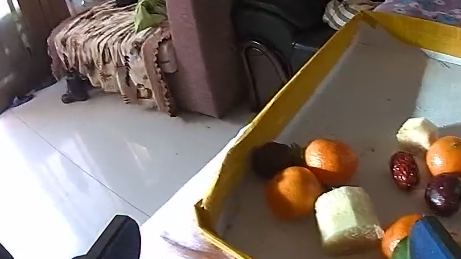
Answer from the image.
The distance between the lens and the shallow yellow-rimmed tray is 35.1 centimetres.
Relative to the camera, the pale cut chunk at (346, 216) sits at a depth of 18.6 centimetres.
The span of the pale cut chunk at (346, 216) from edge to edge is 3.3 centimetres.
